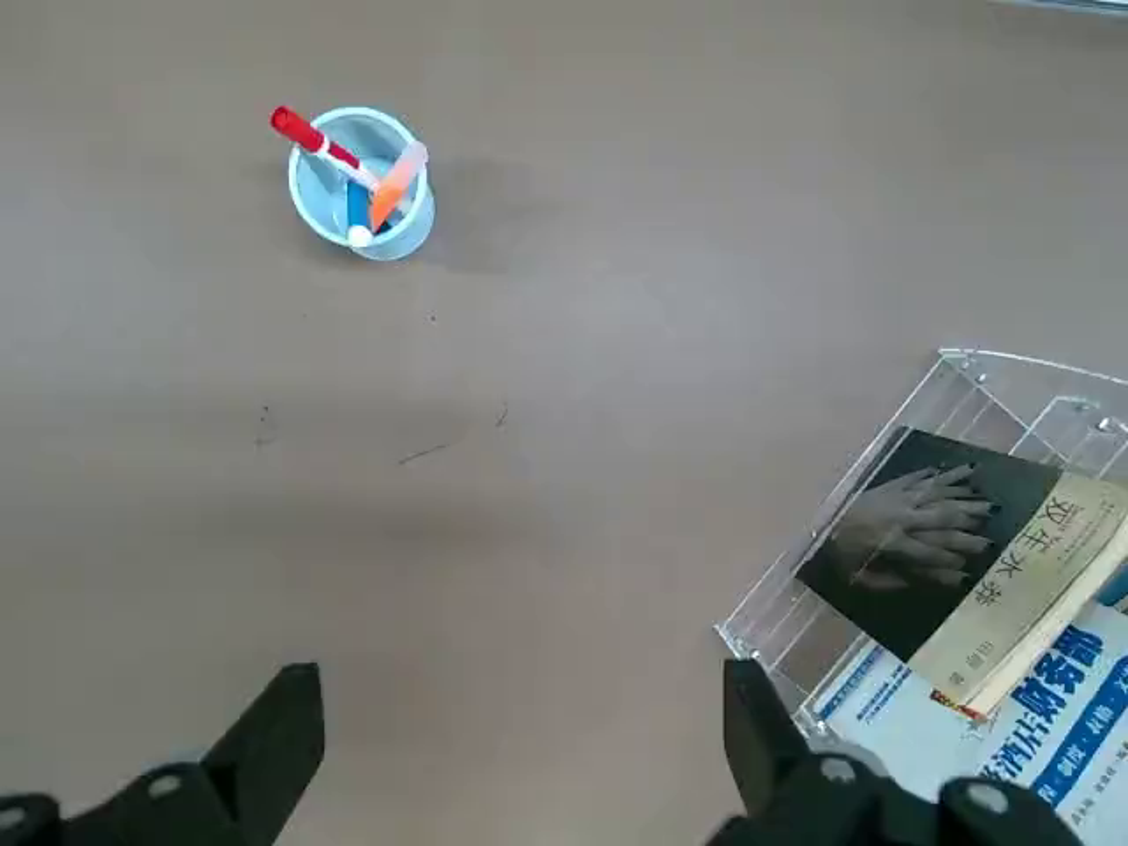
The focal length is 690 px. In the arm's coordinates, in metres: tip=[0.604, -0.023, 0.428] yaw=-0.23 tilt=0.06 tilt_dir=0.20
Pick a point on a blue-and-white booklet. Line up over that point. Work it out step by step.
Blue-and-white booklet: pixel (1040, 707)
Going straight down, the gripper lands at: (529, 447)
Gap right in the image ≈ 0.299 m
Gap up in the image ≈ -0.136 m
Image right, in the arm's axes = (cos(yaw), sin(yaw)) = (cos(-0.23), sin(-0.23)) = (0.974, -0.228)
Image up, in the arm's axes = (-sin(yaw), cos(yaw)) = (0.228, 0.974)
Move = gap right × image right + gap up × image up = 0.299 × (0.974, -0.228) + (-0.136) × (0.228, 0.974) = (0.260, -0.201) m
New position = tip + move = (0.604, -0.023) + (0.260, -0.201) = (0.864, -0.224) m
Length of the move = √(0.260² + (-0.201)²) = 0.329 m
Lined up before moving (within 0.02 m)? 0.329 ≥ 0.02, so no
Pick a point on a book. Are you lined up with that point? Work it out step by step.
Book: pixel (920, 531)
Going straight down, the gripper lands at: (529, 447)
Gap right in the image ≈ 0.289 m
Gap up in the image ≈ -0.058 m
Image right, in the arm's axes = (cos(yaw), sin(yaw)) = (cos(-0.23), sin(-0.23)) = (0.974, -0.228)
Image up, in the arm's axes = (-sin(yaw), cos(yaw)) = (0.228, 0.974)
Move = gap right × image right + gap up × image up = 0.289 × (0.974, -0.228) + (-0.058) × (0.228, 0.974) = (0.268, -0.122) m
New position = tip + move = (0.604, -0.023) + (0.268, -0.122) = (0.872, -0.145) m
Length of the move = √(0.268² + (-0.122)²) = 0.294 m
Lined up (within 0.02 m)? 0.294 ≥ 0.02, so no
